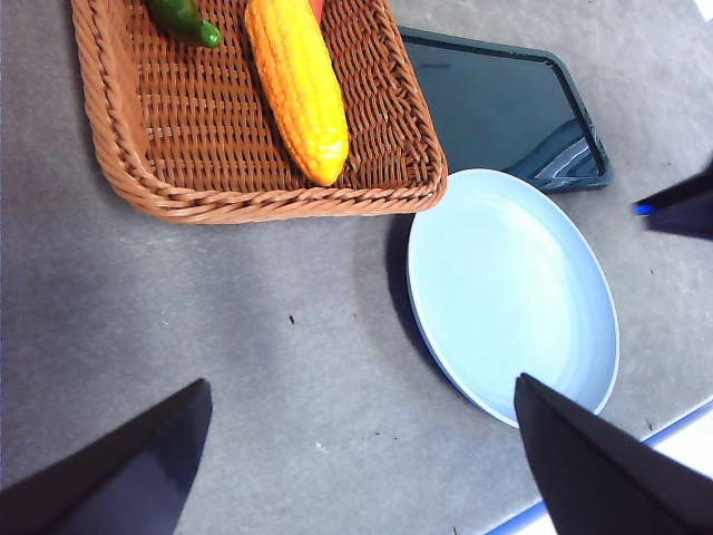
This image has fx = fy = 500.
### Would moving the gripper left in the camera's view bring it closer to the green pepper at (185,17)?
yes

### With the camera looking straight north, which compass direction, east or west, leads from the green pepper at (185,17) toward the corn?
east

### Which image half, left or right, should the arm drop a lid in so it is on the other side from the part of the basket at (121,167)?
right

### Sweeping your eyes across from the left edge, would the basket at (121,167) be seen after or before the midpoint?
before

